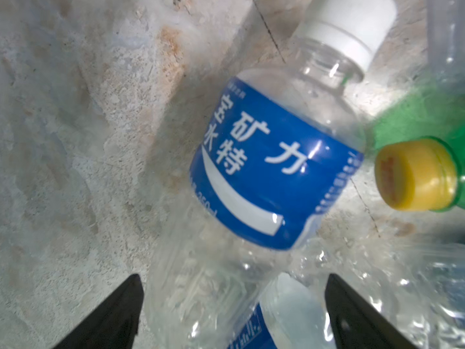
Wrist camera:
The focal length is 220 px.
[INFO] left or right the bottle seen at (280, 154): right
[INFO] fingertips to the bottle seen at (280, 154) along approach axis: 0.7 cm
